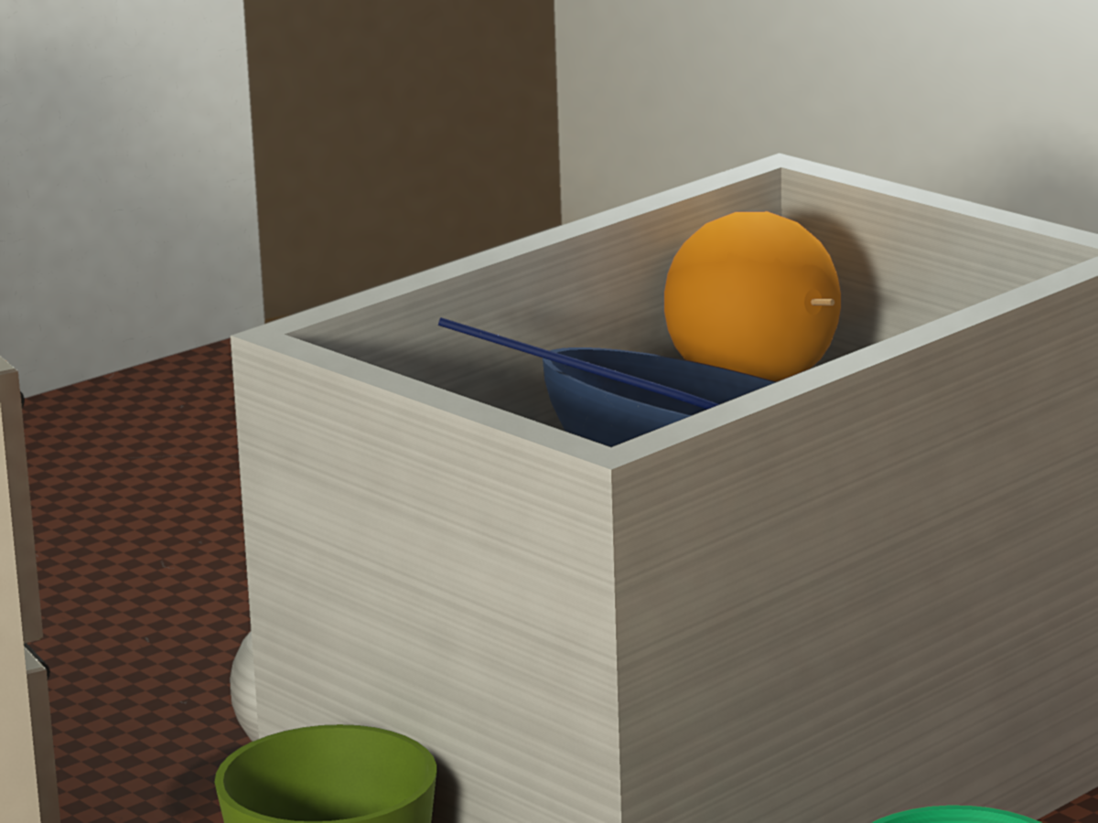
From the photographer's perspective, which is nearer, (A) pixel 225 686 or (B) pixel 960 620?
(B) pixel 960 620

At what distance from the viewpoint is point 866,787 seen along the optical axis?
4.297ft

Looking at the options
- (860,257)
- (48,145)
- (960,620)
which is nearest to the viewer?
(960,620)

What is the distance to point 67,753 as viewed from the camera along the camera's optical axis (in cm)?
147.7

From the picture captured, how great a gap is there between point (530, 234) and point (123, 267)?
2.190 m

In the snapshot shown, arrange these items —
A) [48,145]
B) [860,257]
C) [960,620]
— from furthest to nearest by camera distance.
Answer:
[48,145] → [860,257] → [960,620]

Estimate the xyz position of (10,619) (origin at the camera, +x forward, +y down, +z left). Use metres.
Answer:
(1.261, 0.075, 0.193)

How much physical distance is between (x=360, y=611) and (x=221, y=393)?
23.42 inches

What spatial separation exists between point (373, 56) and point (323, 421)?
267.2 cm

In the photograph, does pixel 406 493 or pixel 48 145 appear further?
pixel 48 145

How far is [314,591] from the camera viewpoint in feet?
4.298

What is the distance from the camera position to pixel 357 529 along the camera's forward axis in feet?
4.199

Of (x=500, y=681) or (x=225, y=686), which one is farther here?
(x=225, y=686)

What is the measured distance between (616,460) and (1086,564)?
0.278 meters

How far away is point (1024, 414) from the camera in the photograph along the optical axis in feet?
4.340

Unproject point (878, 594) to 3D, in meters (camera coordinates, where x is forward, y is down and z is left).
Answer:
(1.287, 0.067, -0.121)

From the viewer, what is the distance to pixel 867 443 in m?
1.261

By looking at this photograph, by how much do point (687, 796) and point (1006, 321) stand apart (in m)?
0.217

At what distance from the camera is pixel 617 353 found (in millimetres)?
1392

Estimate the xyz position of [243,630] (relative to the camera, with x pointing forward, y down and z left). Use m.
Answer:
(1.588, 0.099, 0.138)

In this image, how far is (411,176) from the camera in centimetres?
398.3

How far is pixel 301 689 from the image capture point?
1334 millimetres

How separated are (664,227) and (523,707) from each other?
0.273 metres
